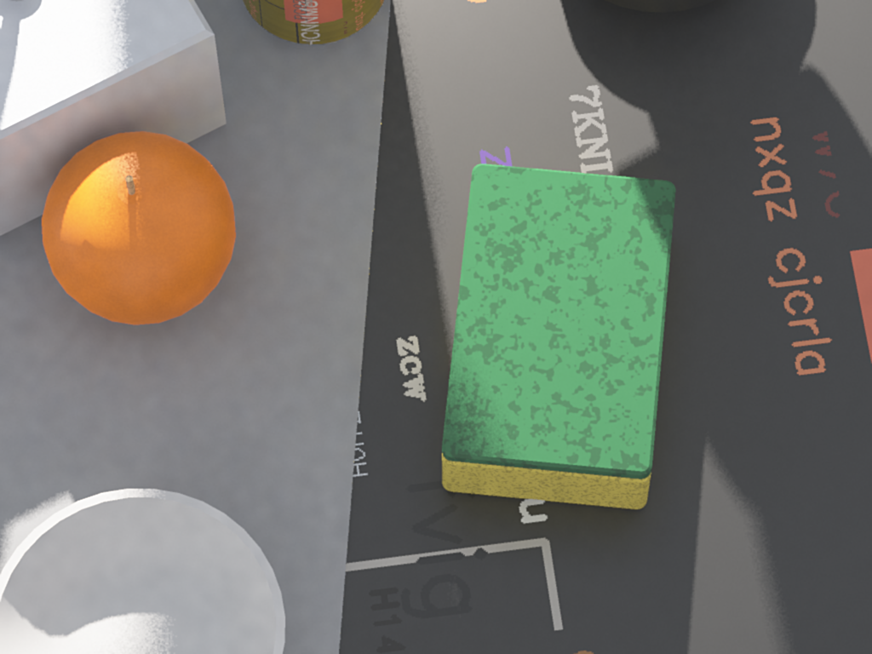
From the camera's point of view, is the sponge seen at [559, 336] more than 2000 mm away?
Nope.
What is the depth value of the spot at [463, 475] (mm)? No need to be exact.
Approx. 1191 mm.
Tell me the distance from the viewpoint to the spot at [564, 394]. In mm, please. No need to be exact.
Approx. 1183 mm.
